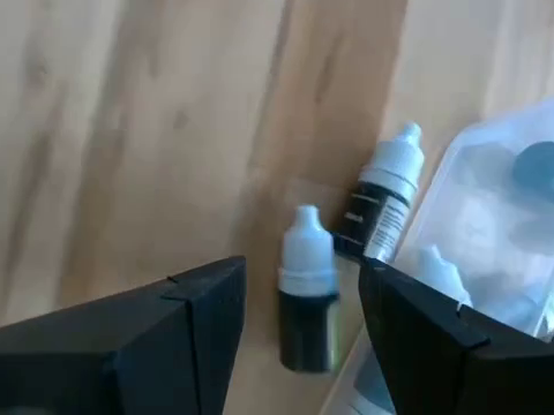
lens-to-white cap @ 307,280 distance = 10.0 centimetres
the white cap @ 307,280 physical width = 1.4 centimetres
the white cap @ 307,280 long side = 2.4 centimetres
